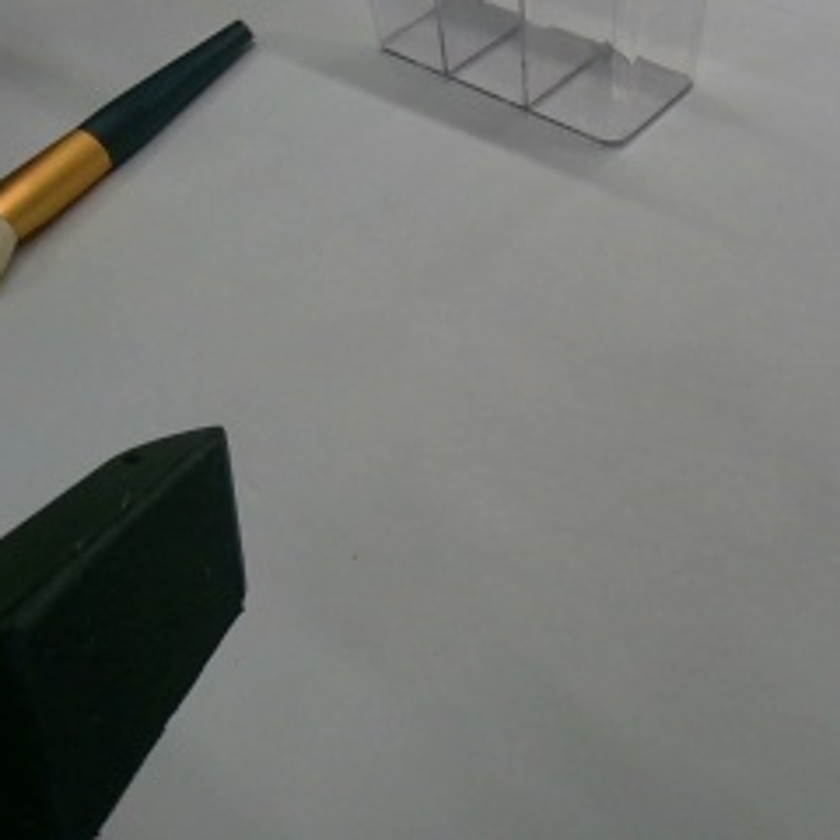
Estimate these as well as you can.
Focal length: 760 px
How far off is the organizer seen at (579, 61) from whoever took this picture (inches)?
Somewhere near 10.3 in.

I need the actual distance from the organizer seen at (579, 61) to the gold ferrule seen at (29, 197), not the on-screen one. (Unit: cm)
roughly 19.1 cm

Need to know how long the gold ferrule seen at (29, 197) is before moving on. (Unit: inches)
Roughly 1.7 in at its longest.

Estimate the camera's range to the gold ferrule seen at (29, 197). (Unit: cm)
Looks like 25.3 cm.

